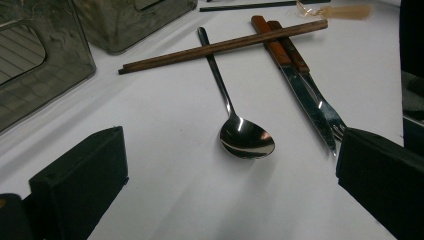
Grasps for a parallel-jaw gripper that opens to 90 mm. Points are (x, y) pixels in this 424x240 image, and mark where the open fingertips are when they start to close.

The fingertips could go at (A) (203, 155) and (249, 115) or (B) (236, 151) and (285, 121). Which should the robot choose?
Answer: A

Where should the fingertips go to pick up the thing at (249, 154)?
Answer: [[215, 167], [263, 125]]

